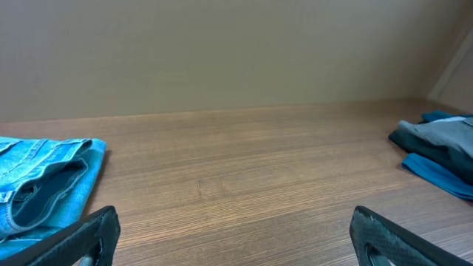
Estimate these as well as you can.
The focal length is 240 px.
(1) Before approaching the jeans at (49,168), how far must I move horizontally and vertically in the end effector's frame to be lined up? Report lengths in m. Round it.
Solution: left: 0.23 m, down: 0.10 m
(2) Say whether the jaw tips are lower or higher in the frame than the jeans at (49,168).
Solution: lower
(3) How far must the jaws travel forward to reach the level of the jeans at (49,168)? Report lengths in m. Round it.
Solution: 0.17 m
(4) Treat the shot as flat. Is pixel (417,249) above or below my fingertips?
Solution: below
